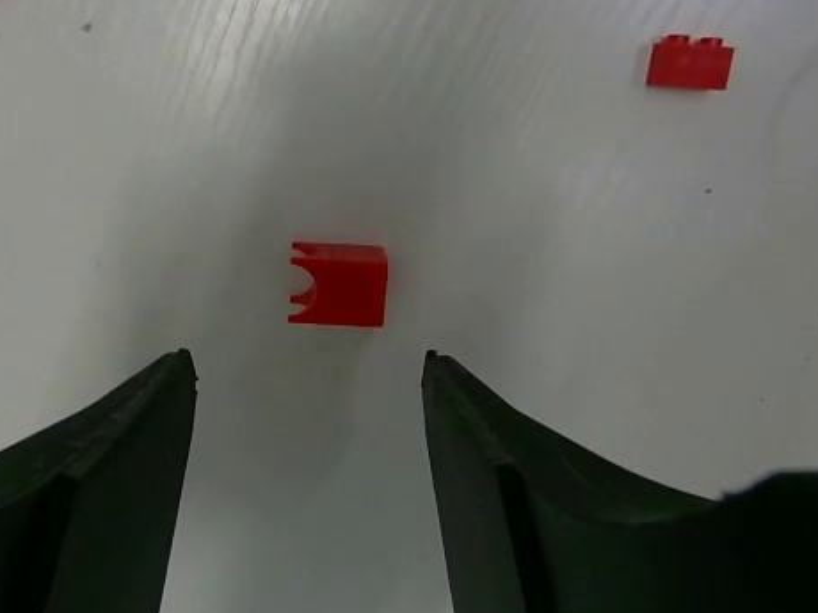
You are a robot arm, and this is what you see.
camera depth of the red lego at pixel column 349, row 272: 16.1 centimeters
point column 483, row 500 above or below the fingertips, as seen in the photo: below
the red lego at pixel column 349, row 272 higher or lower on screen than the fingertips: higher
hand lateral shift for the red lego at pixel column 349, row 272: right by 1.0 centimeters
